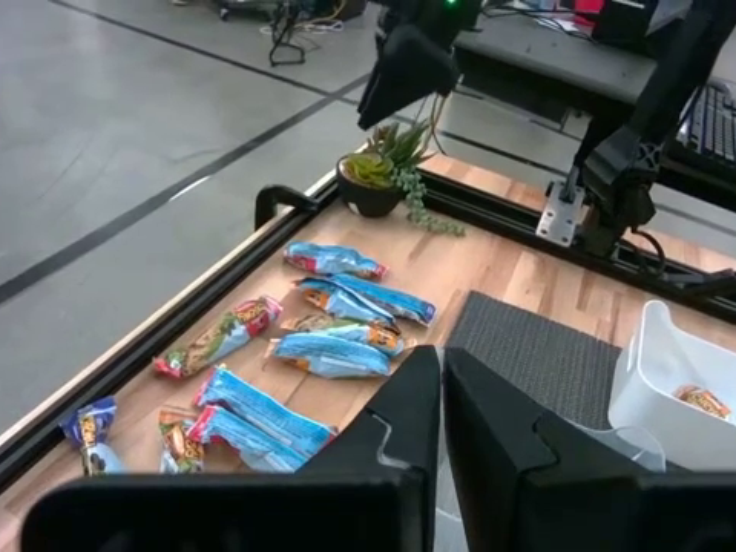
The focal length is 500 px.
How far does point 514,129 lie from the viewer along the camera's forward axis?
3.11m

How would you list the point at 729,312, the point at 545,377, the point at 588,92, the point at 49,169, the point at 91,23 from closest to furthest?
the point at 545,377 < the point at 729,312 < the point at 588,92 < the point at 49,169 < the point at 91,23

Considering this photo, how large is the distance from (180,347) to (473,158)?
2492 millimetres

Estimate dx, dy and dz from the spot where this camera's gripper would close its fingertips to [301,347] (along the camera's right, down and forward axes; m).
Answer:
(-0.079, 0.048, 0.370)

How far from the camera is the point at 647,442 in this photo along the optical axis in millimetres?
437

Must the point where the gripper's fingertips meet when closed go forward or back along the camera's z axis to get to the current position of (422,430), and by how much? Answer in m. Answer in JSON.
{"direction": "back", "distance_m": 0.042}

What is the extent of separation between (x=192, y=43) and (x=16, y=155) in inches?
65.19

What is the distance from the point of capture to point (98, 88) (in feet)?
9.09

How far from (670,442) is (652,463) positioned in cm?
3.0

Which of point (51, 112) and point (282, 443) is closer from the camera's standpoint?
point (282, 443)

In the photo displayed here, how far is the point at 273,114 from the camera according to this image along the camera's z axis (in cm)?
280.5

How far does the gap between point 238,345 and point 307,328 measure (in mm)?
68

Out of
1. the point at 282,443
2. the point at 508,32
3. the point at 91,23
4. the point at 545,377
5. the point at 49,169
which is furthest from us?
the point at 91,23

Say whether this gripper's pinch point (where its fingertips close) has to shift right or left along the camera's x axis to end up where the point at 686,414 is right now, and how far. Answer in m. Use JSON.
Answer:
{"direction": "right", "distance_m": 0.259}

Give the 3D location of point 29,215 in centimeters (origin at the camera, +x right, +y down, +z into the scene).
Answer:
(-126.7, -22.7, 192.1)

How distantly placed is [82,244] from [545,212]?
1.71m

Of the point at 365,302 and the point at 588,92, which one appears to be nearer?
the point at 365,302

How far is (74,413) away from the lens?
0.40m

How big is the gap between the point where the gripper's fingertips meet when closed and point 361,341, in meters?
0.39

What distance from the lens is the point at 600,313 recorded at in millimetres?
605

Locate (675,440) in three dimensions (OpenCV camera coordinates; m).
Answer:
(0.279, 0.149, 0.430)

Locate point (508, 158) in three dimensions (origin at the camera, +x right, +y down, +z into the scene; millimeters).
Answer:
(804, -671, 2801)

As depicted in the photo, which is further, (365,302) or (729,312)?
(729,312)

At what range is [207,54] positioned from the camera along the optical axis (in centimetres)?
333.5

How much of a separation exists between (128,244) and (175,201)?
312 millimetres

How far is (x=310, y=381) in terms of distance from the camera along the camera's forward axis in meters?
0.48

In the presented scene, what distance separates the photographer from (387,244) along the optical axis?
2.157ft
